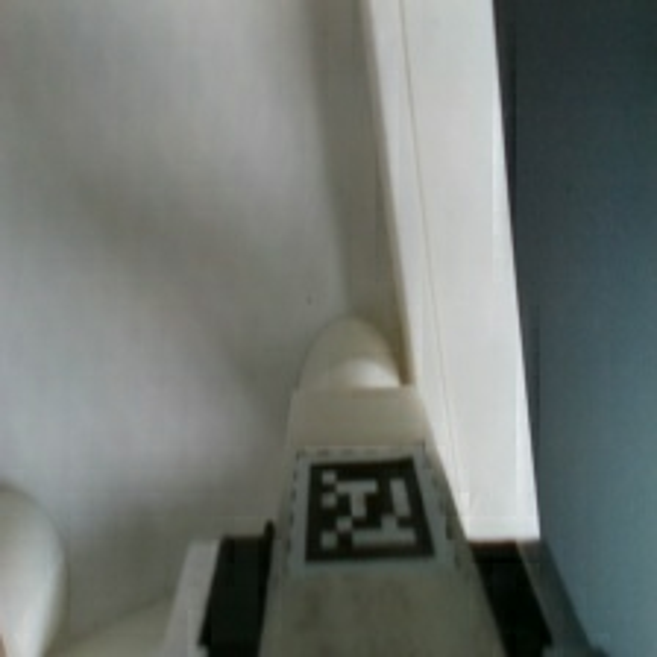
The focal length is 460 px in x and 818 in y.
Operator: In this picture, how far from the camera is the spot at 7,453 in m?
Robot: 0.148
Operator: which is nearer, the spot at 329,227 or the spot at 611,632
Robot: spot at 329,227
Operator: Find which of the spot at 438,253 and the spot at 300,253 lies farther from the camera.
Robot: spot at 300,253
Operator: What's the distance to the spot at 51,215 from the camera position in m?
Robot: 0.138
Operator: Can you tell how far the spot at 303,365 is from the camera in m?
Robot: 0.146
